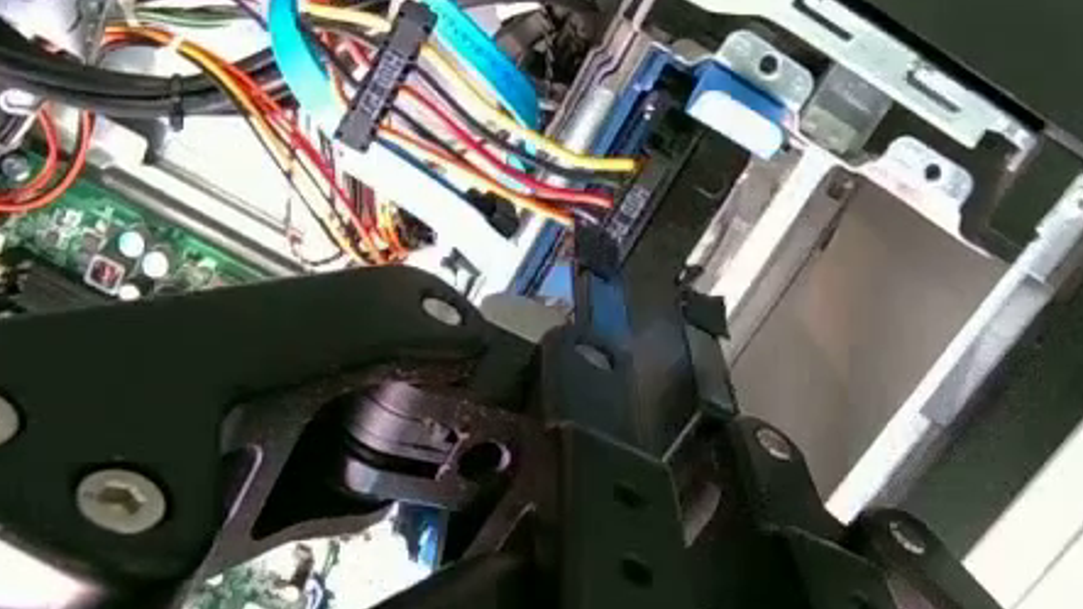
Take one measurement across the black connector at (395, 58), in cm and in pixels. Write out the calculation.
Actual size ≈ 2.6 cm
Edges: (348, 147), (425, 5)
Apparent size = √((425 - 348)² + (147 - 5)²) = 162 px
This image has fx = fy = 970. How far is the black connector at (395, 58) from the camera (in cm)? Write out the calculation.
Depth = focal length · actual size / apparent size = 970 · 2.6 / 162 = 15.6 cm
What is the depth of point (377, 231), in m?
0.282
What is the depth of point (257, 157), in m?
0.325
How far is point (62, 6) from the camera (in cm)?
25.5
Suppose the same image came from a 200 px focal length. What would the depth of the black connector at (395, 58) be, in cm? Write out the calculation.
Depth = focal length · actual size / apparent size = 200 · 2.6 / 162 = 3.2 cm
